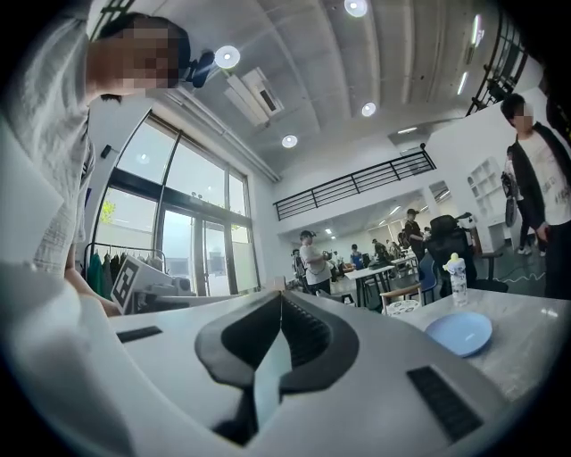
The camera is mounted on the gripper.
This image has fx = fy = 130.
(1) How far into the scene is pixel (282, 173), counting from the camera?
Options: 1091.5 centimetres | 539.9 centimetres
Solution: 539.9 centimetres
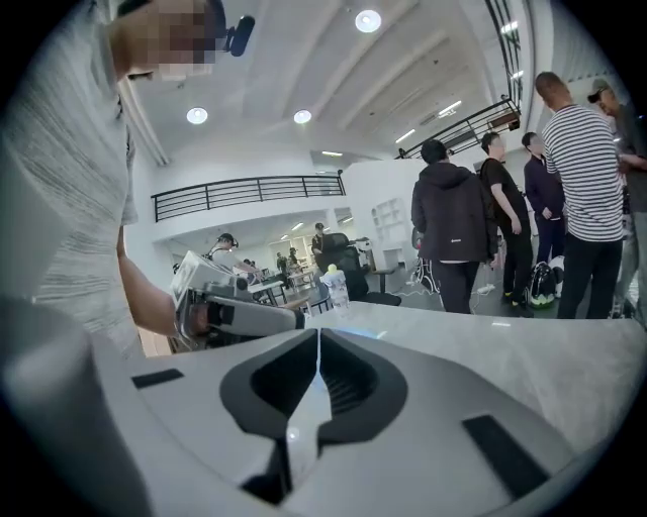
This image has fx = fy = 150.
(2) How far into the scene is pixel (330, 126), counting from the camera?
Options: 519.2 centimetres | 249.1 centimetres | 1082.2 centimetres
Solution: 519.2 centimetres
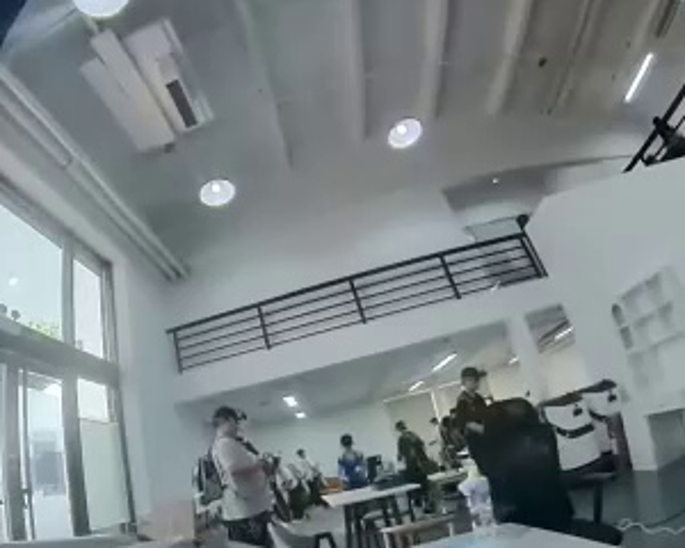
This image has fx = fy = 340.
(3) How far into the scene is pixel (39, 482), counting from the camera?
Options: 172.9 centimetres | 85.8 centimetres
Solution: 172.9 centimetres
